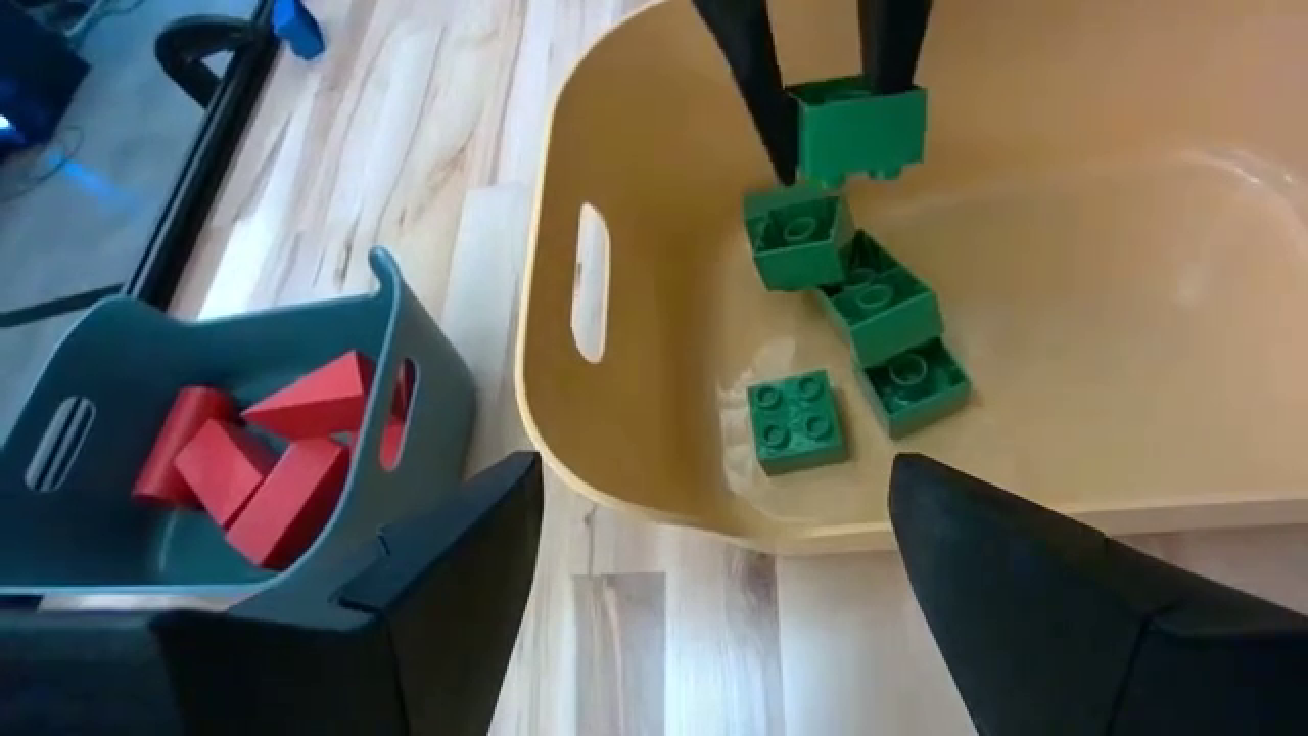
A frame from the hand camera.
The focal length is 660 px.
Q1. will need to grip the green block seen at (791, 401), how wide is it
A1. around 0.032 metres

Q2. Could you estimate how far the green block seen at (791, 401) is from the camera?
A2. around 0.258 metres

